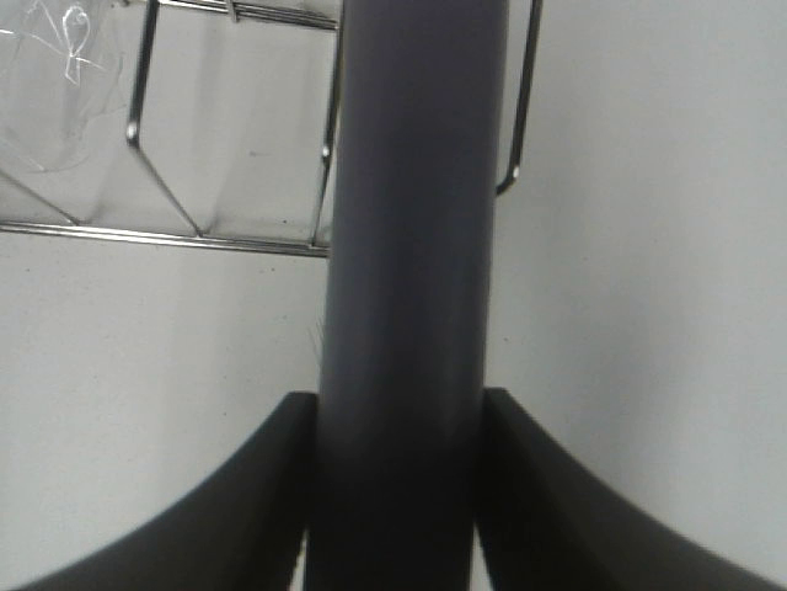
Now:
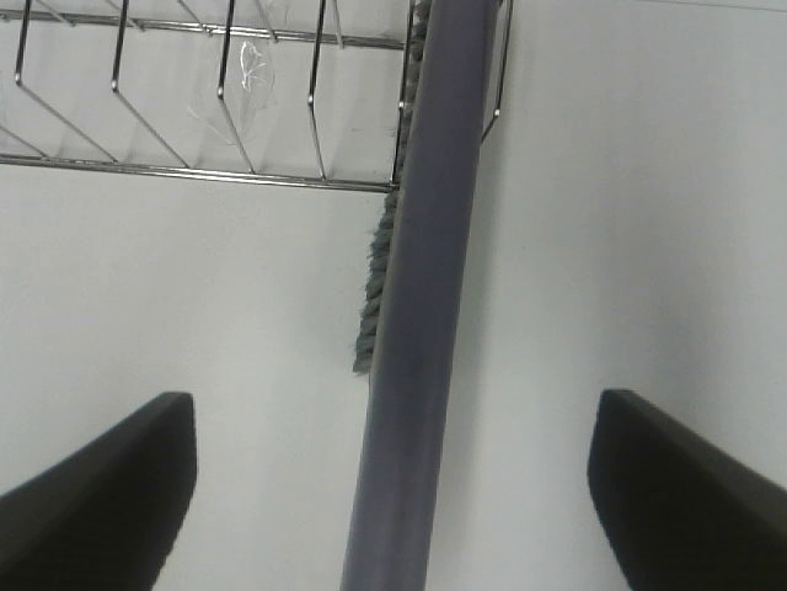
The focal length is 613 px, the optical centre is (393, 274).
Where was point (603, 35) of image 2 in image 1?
[626, 28]
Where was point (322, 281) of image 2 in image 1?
[196, 397]
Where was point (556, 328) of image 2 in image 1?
hidden
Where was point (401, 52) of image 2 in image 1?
[332, 35]
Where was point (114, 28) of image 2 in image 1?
out of view
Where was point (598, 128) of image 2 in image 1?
[616, 166]
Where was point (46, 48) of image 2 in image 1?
out of view
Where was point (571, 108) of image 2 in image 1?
[579, 135]
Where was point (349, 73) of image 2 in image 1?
[247, 63]
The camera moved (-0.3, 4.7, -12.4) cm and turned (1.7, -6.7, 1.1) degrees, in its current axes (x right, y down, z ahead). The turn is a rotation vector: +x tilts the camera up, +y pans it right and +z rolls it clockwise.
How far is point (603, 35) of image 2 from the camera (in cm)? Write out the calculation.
Match in image 1: (626, 28)
Lens distortion: small
With the camera's turn undone = (626, 28) rotated by (-1.7, 6.7, -1.1) degrees = (704, 31)
Parallax in x = 704 - 603 = 101 px
Pixels from centre = 704 - 393 = 311 px
Depth = (focal length * move right - pixels from centre * move ahead) / parallax = (613 * (-0.3) - 311 * (-12.4)) / 101 = (-183.9 - (-3856.4)) / 101 = 3672.5 / 101 = 36.4 cm
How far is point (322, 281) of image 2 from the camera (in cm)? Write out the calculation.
Match in image 1: (196, 397)
Lens distortion: small
With the camera's turn undone = (196, 397) rotated by (-1.7, 6.7, -1.1) degrees = (274, 415)
Parallax in y = 415 - 281 = 134 px
Pixels from centre = 415 - 274 = 141 px
Depth = (focal length * move down - pixels from centre * move ahead) / parallax = (613 * 4.7 - 141 * (-12.4)) / 134 = (2881.1 - (-1748.4)) / 134 = 4629.5 / 134 = 34.5 cm
